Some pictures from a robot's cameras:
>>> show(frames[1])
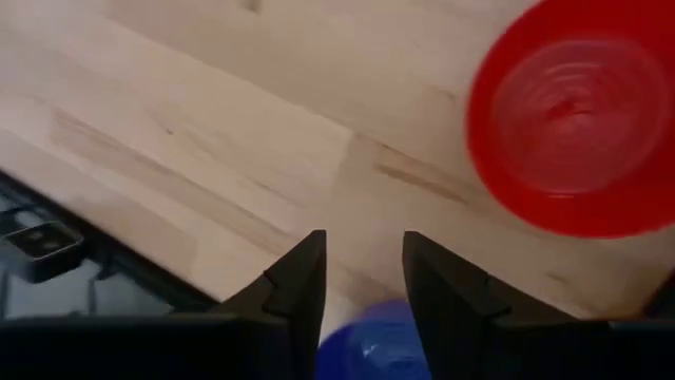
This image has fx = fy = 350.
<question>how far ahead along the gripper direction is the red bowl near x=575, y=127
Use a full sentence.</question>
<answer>The axial distance from the jaws to the red bowl near x=575, y=127 is 9.8 cm.</answer>
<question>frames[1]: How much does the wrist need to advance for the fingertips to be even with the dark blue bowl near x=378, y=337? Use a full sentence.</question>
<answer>Ignoring sideways offset, the dark blue bowl near x=378, y=337 is ahead of the fingertips along the approach axis by 10.3 cm.</answer>
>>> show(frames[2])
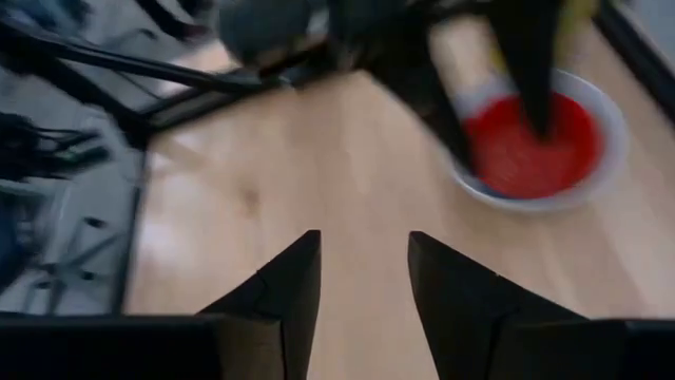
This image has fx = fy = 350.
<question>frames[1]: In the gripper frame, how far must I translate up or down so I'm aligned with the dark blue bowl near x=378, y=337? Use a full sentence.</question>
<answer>Relative to where the jaws point in the wrist view, the dark blue bowl near x=378, y=337 is 13.4 cm down.</answer>
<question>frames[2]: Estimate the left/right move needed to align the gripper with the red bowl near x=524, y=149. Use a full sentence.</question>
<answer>For the fingers to line up with the red bowl near x=524, y=149, the hand should shift 19.1 cm to the right.</answer>
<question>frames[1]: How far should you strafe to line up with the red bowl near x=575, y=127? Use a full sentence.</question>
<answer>The left-right offset of the red bowl near x=575, y=127 with respect to the end effector is 12.5 cm to the right.</answer>
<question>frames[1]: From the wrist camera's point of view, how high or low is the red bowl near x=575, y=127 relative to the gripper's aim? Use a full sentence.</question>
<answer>To bring the jaws onto the red bowl near x=575, y=127 vertically in the wrist view, the gripper should travel 2.1 cm up.</answer>
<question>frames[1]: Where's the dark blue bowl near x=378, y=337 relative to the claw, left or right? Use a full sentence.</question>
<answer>To center on the dark blue bowl near x=378, y=337, the arm must translate right.</answer>
